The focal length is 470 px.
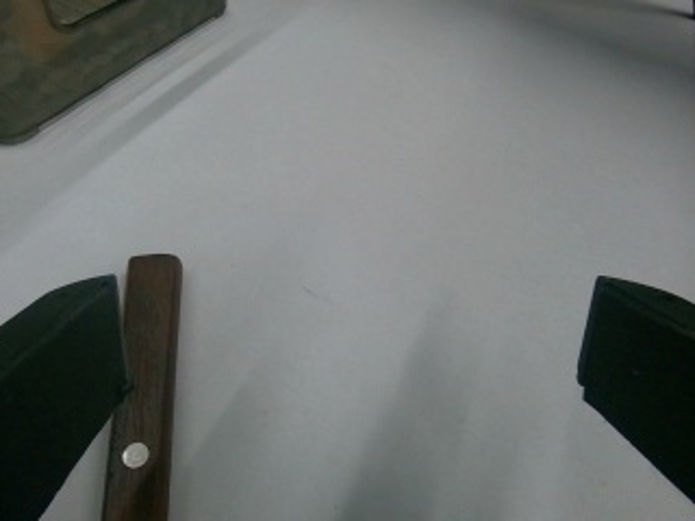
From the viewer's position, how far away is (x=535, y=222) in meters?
0.196

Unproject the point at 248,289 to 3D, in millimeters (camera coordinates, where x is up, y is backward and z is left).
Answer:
(-10, -152, 32)

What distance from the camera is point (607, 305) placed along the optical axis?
83 mm

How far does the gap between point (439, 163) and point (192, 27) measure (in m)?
0.145

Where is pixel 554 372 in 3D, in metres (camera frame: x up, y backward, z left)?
(-0.035, -0.154, -0.065)

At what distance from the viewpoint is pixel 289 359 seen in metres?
0.140

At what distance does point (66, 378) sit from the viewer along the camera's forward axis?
2.55 inches

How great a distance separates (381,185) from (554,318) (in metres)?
0.080

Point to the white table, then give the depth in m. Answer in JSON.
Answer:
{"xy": [413, 196], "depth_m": 0.192}

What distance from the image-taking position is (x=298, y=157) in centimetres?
19.4

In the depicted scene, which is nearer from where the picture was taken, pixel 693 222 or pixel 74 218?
pixel 74 218

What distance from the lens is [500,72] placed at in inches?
10.42

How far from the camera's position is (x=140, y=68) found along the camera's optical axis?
0.697 ft

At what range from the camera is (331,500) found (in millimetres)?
119

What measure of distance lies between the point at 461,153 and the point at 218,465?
163 millimetres

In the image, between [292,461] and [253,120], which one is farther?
[253,120]

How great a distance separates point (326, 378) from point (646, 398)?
0.270 feet

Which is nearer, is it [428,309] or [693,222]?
[428,309]
